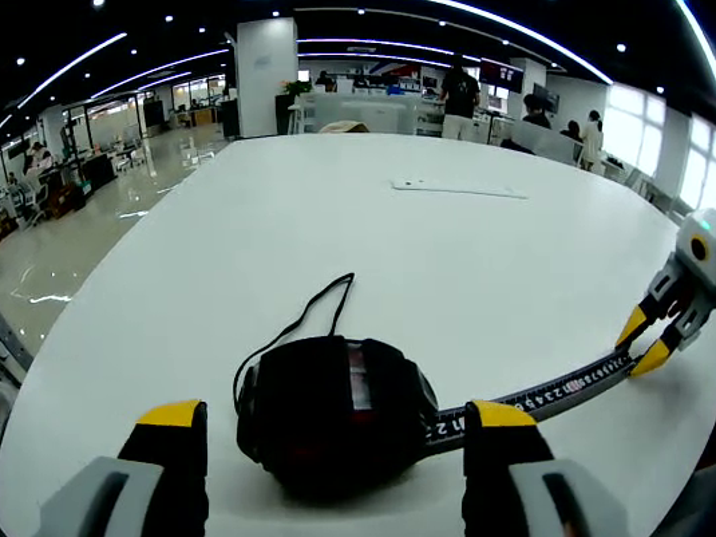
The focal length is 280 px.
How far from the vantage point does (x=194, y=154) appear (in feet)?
12.48

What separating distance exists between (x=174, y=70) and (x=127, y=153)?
2269mm

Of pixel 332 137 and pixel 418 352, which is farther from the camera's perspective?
pixel 332 137

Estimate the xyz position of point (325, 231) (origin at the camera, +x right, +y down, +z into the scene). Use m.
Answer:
(-0.039, -0.046, 0.342)

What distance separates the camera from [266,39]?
3.80 meters

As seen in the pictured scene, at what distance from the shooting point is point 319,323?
0.22 m

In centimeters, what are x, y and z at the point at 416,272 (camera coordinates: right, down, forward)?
(5.9, 0.4, 28.1)

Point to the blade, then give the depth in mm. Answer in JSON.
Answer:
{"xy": [548, 390], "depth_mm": 163}

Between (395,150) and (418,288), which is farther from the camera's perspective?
(395,150)

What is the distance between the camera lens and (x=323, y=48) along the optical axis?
15.355ft

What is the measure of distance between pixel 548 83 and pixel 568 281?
21.045ft

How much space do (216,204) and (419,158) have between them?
0.50m

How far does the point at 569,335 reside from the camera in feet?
0.69

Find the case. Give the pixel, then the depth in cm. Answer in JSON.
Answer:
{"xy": [333, 413], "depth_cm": 8.2}

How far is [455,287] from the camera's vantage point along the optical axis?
26.4 centimetres

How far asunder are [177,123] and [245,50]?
93.19 inches

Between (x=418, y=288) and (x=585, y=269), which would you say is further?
(x=585, y=269)

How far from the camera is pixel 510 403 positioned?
0.16 m

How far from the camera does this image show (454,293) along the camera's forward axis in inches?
10.07
